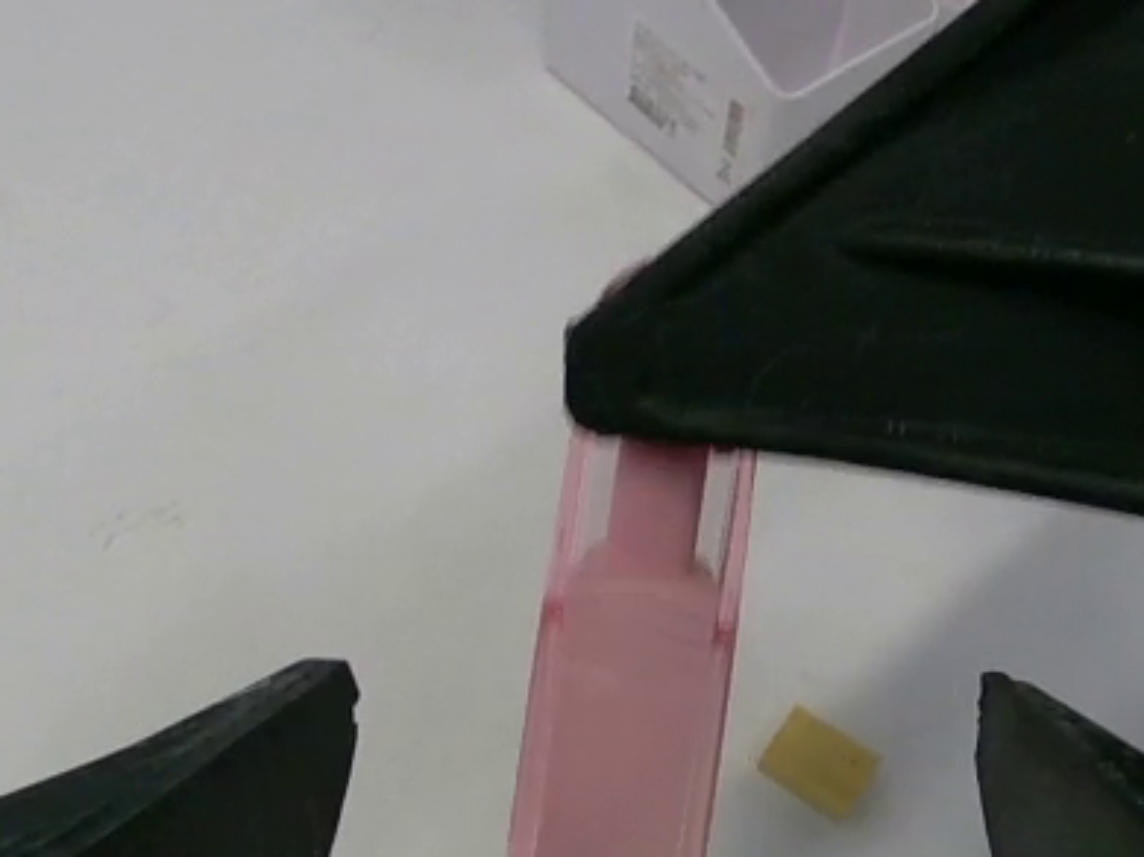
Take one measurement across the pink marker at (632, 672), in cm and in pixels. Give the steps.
Physical span: about 2.5 cm
Edges: (535, 659), (727, 686)
Span in the image = sqrt((727 - 535)^2 + (686 - 659)^2) = 194 px
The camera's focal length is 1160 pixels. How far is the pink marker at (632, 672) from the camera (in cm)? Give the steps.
Depth = focal length * physical span / span in the image = 1160 * 2.5 / 194 = 14.9 cm
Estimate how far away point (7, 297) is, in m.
0.42
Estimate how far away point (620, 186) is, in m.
0.48
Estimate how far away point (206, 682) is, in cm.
35.4
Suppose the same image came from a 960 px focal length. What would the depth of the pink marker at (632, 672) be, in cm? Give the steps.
Depth = focal length * physical span / span in the image = 960 * 2.5 / 194 = 12.4 cm
